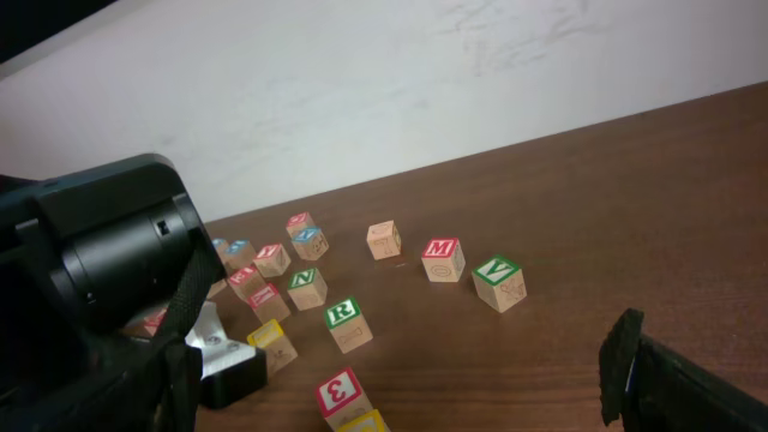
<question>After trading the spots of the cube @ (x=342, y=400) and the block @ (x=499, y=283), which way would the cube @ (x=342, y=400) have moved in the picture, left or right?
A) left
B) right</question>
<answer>B</answer>
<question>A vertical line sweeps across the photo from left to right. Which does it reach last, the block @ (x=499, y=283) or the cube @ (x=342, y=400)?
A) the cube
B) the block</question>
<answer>B</answer>
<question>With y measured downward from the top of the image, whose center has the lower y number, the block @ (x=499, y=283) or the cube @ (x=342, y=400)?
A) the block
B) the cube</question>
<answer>A</answer>
